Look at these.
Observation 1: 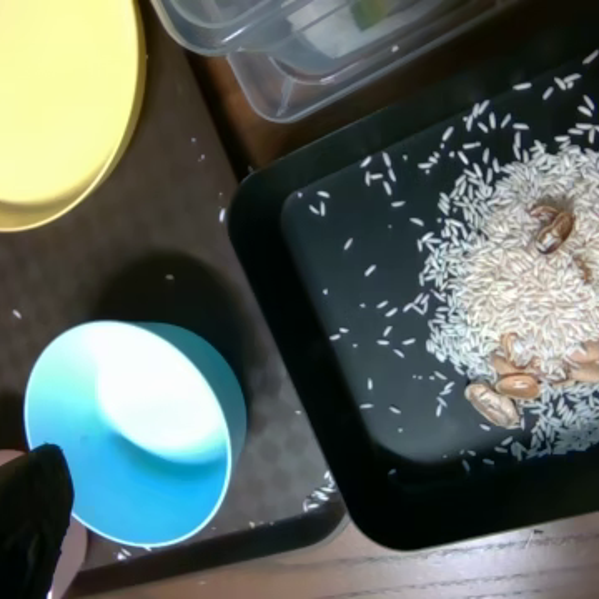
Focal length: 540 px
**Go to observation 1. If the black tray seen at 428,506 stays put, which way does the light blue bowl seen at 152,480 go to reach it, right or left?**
Right.

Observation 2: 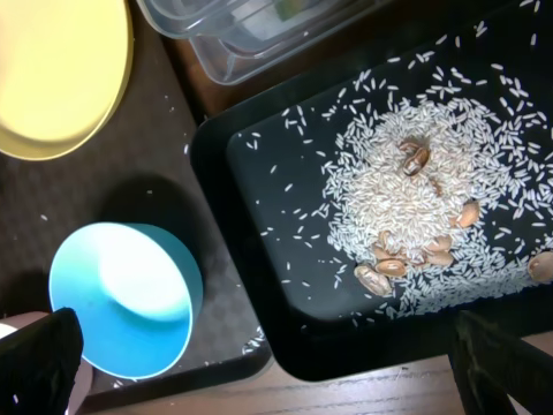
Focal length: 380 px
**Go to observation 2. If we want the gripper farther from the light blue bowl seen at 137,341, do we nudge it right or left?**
Right.

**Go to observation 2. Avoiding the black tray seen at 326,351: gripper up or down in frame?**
Up.

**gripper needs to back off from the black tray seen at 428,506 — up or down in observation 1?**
Up.

